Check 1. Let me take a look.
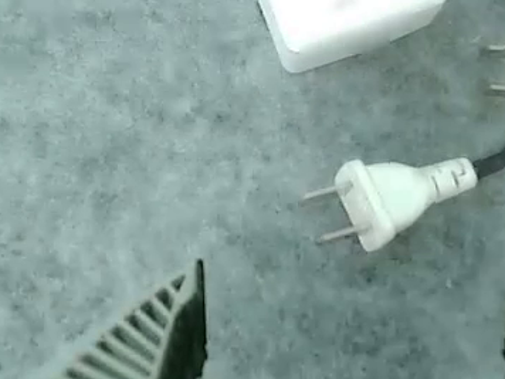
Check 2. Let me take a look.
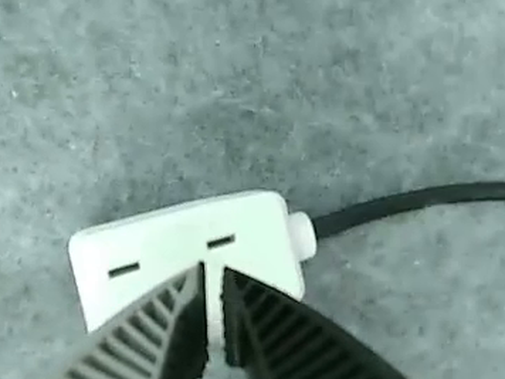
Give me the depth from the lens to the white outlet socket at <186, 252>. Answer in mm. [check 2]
132 millimeters
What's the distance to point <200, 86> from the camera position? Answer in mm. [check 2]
142 millimeters
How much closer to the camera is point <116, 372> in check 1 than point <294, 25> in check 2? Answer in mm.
48 millimeters
